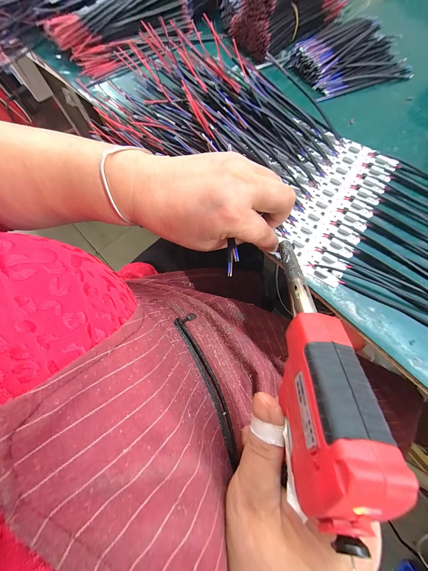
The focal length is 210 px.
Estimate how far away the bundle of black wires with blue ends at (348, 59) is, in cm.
31.2
